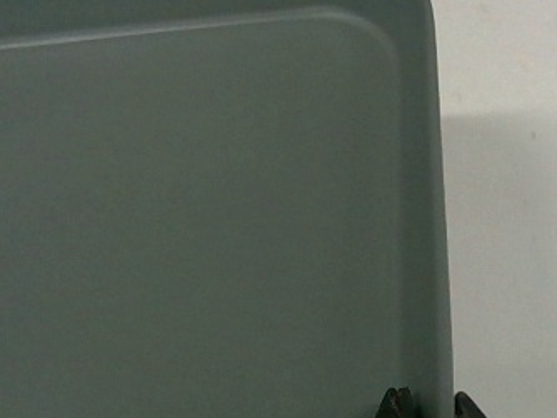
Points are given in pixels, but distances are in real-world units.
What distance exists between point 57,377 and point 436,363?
2.75 inches

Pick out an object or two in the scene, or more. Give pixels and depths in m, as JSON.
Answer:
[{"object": "tray", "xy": [115, 268], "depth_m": 0.136}]

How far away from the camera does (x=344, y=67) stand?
6.23 inches

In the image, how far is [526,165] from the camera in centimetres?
21.5

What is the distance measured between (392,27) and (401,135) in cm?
3.2

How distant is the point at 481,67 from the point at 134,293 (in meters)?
0.177

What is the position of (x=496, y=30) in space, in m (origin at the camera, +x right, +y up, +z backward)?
(0.088, 0.072, -0.268)

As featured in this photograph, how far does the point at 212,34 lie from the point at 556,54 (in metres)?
0.146

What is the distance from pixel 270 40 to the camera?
0.551 ft

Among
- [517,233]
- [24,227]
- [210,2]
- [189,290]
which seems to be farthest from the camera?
[517,233]

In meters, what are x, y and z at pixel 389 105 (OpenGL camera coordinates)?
(0.025, 0.023, -0.148)

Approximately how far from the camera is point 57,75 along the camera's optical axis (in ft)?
0.586

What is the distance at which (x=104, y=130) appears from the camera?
0.532 feet

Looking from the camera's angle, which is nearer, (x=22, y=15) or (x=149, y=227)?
(x=149, y=227)

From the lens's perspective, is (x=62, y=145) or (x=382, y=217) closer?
(x=382, y=217)

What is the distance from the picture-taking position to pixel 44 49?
18.6 centimetres

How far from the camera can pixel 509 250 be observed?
192 mm

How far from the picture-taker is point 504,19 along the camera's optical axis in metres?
0.273
